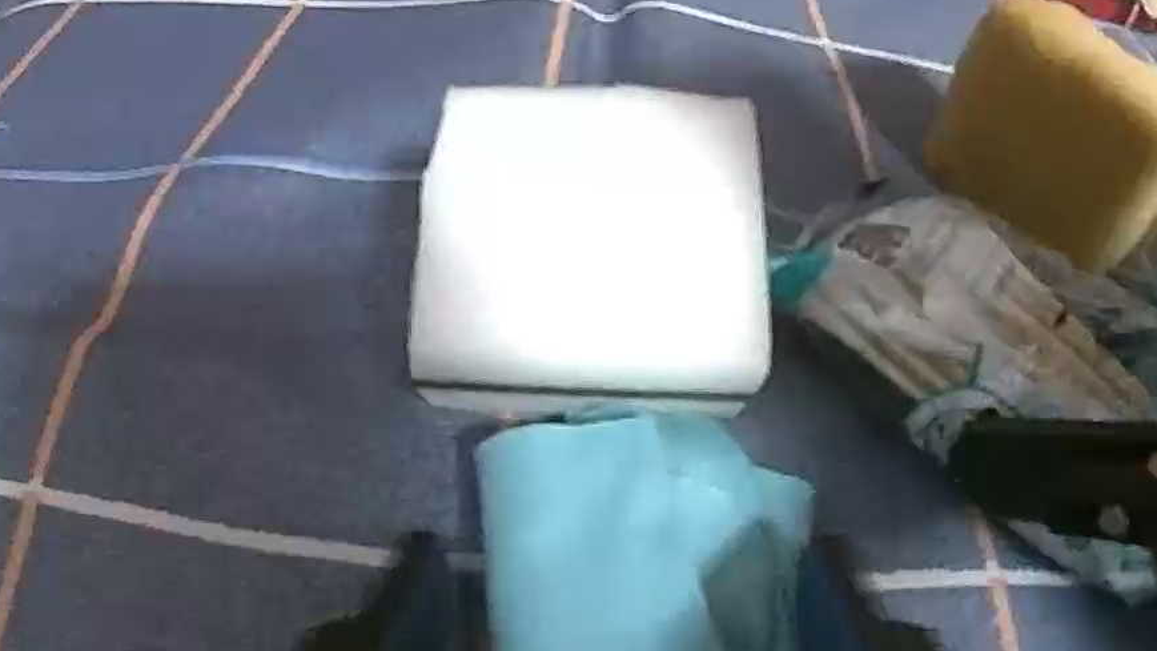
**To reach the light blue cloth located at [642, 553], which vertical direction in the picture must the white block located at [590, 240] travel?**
down

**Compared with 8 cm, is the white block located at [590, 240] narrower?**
yes

